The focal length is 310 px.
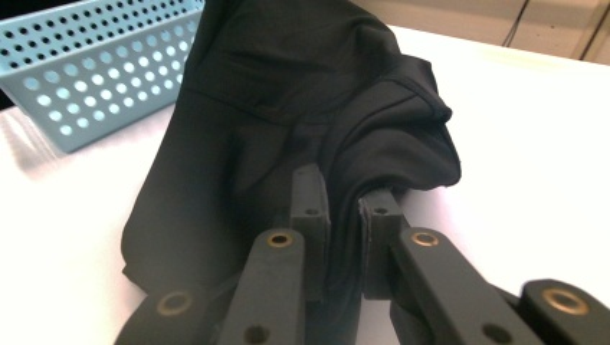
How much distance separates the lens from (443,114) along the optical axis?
12.6 centimetres

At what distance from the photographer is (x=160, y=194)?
165mm

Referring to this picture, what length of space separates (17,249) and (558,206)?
1.223ft

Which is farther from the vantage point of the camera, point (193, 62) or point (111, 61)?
point (111, 61)

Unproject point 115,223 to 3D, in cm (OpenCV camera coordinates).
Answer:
(-14.0, 3.8, 23.1)

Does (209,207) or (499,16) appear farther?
(499,16)

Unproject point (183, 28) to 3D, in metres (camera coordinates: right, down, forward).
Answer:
(-0.123, -0.146, 0.316)

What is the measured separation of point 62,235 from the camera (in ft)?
0.745

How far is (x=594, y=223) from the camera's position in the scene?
7.55 inches

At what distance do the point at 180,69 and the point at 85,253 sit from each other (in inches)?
8.17

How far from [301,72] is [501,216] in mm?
158

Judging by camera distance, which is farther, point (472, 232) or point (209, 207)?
point (472, 232)

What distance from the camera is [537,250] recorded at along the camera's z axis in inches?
7.19

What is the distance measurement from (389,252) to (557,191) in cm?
20.3

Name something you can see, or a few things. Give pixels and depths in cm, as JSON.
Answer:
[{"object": "basket", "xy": [94, 65], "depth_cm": 27.6}, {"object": "black garment", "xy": [302, 108], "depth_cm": 16.2}]

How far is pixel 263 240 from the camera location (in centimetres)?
7.1

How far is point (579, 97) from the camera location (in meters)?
0.287

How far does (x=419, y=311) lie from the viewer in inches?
2.38
